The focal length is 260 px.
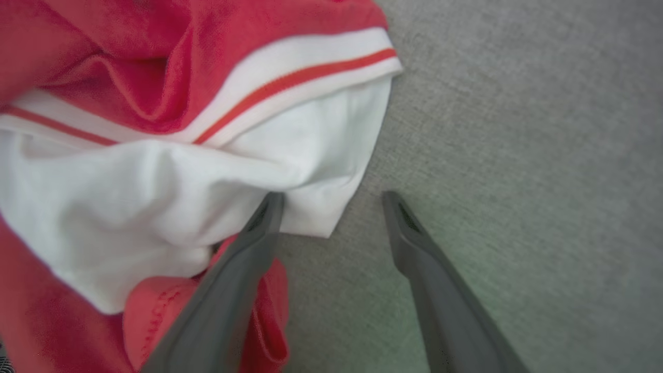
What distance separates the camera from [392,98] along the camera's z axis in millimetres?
94

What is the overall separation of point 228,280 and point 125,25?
88 millimetres

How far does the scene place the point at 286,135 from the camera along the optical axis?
7.5 cm

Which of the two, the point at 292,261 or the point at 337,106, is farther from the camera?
the point at 292,261

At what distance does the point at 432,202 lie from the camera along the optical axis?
0.308 ft

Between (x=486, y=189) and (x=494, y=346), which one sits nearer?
(x=494, y=346)

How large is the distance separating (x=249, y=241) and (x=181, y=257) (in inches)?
1.33

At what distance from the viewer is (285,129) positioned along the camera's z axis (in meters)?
0.07

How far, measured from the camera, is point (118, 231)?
0.251 feet

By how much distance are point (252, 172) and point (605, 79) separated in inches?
4.99

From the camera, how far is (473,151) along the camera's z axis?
0.298ft

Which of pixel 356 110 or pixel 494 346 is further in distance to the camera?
pixel 356 110

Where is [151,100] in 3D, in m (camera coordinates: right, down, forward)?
(-0.064, -0.030, 0.090)

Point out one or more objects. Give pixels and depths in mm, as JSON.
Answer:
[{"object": "white sleeve", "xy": [155, 196], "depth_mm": 74}]

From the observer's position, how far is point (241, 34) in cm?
7.4

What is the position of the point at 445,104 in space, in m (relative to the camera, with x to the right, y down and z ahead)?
(0.042, -0.029, 0.091)

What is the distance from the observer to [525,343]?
9.4 cm

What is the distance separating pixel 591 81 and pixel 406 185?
2.97 inches
